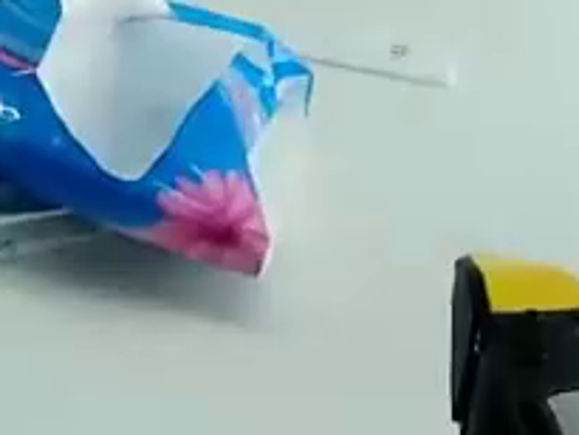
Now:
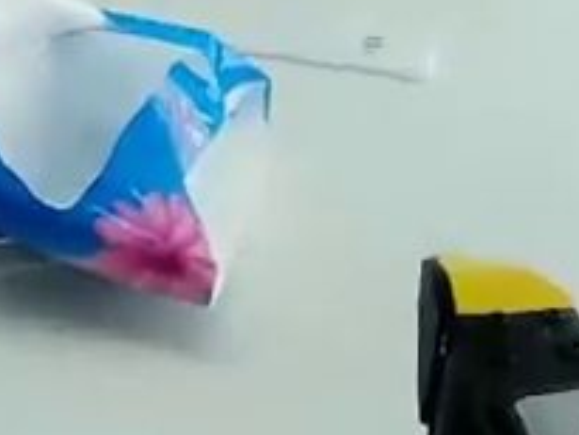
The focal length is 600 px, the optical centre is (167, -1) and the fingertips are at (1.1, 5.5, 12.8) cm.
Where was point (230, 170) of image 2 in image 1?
[279, 156]
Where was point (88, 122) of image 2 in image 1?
[154, 103]
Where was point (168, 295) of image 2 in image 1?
[219, 266]
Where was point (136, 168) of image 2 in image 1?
[200, 146]
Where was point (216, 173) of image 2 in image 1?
[269, 156]
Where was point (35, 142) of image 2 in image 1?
[103, 118]
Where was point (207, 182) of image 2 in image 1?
[264, 163]
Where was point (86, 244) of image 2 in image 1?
[146, 215]
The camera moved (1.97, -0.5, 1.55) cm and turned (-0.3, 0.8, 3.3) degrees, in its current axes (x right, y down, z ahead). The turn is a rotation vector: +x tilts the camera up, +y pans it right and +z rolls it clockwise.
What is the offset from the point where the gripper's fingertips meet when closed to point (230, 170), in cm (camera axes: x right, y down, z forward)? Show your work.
Same point in image 1: (279, 156)
Lens distortion: small
Without the rotation = (279, 156) rotated by (0.3, -0.8, -3.3) degrees = (279, 146)
Shift in x = 279 − 230 = 49 px
Pixels from centre = 279 − 167 = 112 px
Depth = (focal length × move right − pixels from centre × move ahead) / shift = (600 × 1.97 − 112 × 1.55) / 49 = (1182 − 173.6) / 49 = 1008.4 / 49 = 20.6 cm
Right of the camera ≈ 2.2 cm
Down from the camera ≈ 6.1 cm
From the fingertips = (right, down, depth) − fingertips = (2.2, 6.1, 20.6) − (1.1, 5.5, 12.8) = (1.1, 0.6, 7.8) cm
Is that point where the fingertips would close? no
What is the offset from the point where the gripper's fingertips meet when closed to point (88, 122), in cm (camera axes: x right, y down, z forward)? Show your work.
Same point in image 1: (154, 103)
Lens distortion: small
Without the rotation = (154, 103) rotated by (0.3, -0.8, -3.3) degrees = (152, 101)
Shift in x = 152 − 88 = 64 px
Pixels from centre = 152 − 167 = -15 px
Depth = (focal length × move right − pixels from centre × move ahead) / shift = (600 × 1.97 − (-15) × 1.55) / 64 = (1182 − (-23.25)) / 64 = 1205.25 / 64 = 18.8 cm
Right of the camera = (x − centre x) × depth / focal length = (88 − 167) × 18.8 / 600 = -2.5 cm
Down from the camera = (y − centre y) × depth / focal length = (122 − (-1)) × 18.8 / 600 = 3.9 cm
From the fingertips = (right, down, depth) − fingertips = (-2.5, 3.9, 18.8) − (1.1, 5.5, 12.8) = (-3.6, -1.6, 6.0) cm
Is that point where the fingertips would close? no
